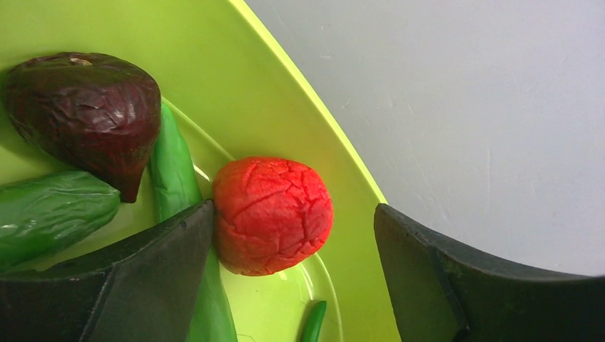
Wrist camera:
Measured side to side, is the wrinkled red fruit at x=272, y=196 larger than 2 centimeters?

yes

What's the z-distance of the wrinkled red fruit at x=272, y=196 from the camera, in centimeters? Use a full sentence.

The estimated depth of the wrinkled red fruit at x=272, y=196 from the camera is 14.5 centimeters.

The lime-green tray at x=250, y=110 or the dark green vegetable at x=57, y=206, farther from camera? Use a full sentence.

Of the lime-green tray at x=250, y=110 and the dark green vegetable at x=57, y=206, the one sitting further away is the lime-green tray.

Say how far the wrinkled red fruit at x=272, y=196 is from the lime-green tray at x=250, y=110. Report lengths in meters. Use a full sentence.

Taking depth into account, the wrinkled red fruit at x=272, y=196 and the lime-green tray at x=250, y=110 are 0.050 meters apart.

